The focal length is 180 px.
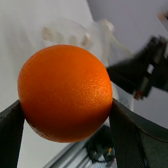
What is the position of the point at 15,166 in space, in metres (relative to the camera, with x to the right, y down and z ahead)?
(-0.046, 0.055, 0.115)

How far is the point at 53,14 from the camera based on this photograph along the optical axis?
1.811 feet

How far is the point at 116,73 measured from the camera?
349 millimetres

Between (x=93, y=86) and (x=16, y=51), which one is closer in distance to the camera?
(x=93, y=86)

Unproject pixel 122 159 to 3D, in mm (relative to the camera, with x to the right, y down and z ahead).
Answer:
(24, 48, 116)

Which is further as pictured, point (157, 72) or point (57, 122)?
point (157, 72)

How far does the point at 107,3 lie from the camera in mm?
804

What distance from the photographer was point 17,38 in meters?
0.417

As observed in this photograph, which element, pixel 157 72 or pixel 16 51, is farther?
pixel 16 51

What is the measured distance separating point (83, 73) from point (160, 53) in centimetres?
20.7

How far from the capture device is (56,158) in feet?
1.496

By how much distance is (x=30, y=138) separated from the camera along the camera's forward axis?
401 millimetres

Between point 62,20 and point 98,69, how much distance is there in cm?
51.0

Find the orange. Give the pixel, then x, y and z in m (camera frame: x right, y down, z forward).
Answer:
(65, 93), at (-0.012, 0.005, 0.109)

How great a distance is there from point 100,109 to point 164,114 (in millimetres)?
793

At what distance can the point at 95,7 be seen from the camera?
0.835 m

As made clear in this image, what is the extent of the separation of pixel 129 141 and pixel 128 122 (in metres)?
0.011

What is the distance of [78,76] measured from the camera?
0.368ft
